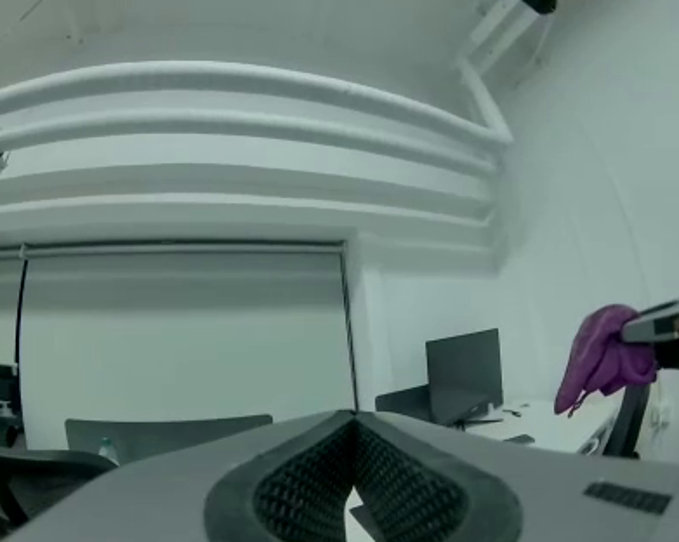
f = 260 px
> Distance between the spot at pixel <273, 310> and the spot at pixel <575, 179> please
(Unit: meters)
1.83 metres
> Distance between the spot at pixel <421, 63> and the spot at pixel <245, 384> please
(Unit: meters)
2.51 metres
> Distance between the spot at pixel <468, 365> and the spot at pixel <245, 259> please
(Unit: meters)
1.19 metres
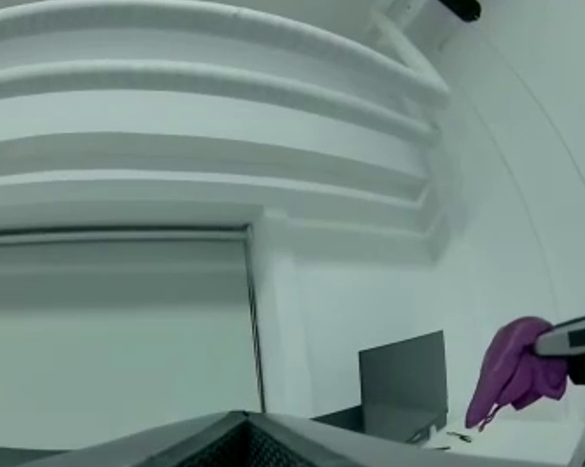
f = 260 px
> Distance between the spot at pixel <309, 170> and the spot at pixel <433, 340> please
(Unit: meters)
0.91 metres
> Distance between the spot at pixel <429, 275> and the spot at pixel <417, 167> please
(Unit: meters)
0.62 metres
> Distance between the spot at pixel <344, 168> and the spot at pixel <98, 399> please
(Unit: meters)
1.44 metres
